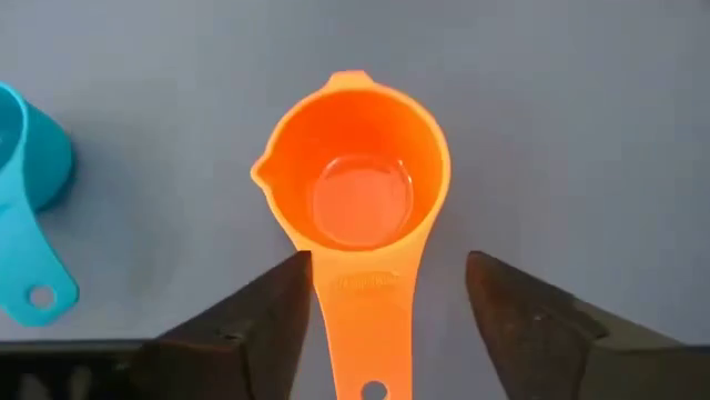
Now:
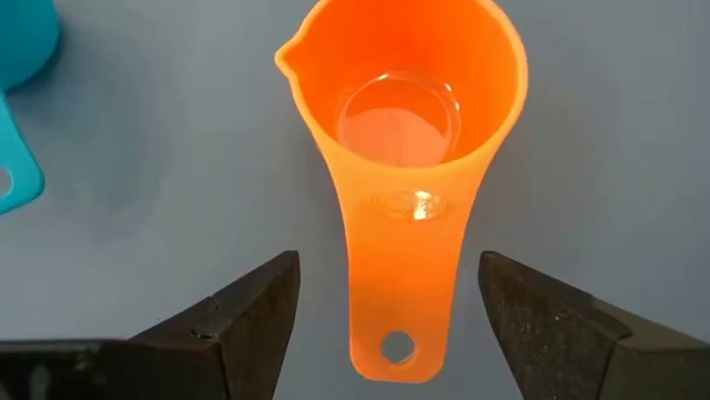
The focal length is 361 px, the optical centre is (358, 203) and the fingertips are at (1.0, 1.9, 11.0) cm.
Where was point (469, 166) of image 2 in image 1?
[412, 243]
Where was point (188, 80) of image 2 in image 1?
[183, 182]
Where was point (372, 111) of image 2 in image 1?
[338, 197]
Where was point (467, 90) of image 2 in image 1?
[412, 167]
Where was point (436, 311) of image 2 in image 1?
[400, 361]
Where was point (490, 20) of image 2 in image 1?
[414, 115]
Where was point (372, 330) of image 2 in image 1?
[352, 382]
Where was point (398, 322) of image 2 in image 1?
[372, 373]
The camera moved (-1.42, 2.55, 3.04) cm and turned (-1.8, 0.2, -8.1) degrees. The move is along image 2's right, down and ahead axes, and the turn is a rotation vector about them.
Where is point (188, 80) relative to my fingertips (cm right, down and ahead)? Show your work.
In image 1: (183, 182)
Lens distortion: small
Corrected for the turn = (183, 182) rotated by (1.8, -0.2, 8.1) degrees = (186, 146)
Shift in y = 146 - 80 = 66 px
Pixels from centre = 146 - 203 = -57 px
Depth = (focal length * move down - pixels from centre * move ahead) / shift = (361 * 2.55 - (-57) * 3.04) / 66 = (920.55 - (-173.28)) / 66 = 1093.83 / 66 = 16.6 cm
Right of the camera: about -7.9 cm
Down from the camera: about -5.7 cm
Offset = (right, down, depth) - fingertips = (-7.9, -5.7, 16.6) - (1.0, 1.9, 11.0) = (-8.9, -7.6, 5.6) cm
Would closing now pinch that exact spot? no
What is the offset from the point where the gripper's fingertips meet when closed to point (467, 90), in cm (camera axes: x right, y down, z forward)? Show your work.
In image 1: (412, 167)
Lens distortion: small
Corrected for the turn = (412, 167) rotated by (1.8, -0.2, 8.1) degrees = (416, 163)
Shift in y = 163 - 90 = 73 px
Pixels from centre = 163 - 203 = -40 px
Depth = (focal length * move down - pixels from centre * move ahead) / shift = (361 * 2.55 - (-40) * 3.04) / 73 = (920.55 - (-121.6)) / 73 = 1042.15 / 73 = 14.3 cm
Right of the camera = (x - centre x) * depth / focal length = (467 - 358) * 14.3 / 361 = 4.3 cm
Down from the camera = (y - centre y) * depth / focal length = (90 - 203) * 14.3 / 361 = -4.5 cm
Offset = (right, down, depth) - fingertips = (4.3, -4.5, 14.3) - (1.0, 1.9, 11.0) = (3.3, -6.4, 3.3) cm
Would closing now pinch that exact spot? no
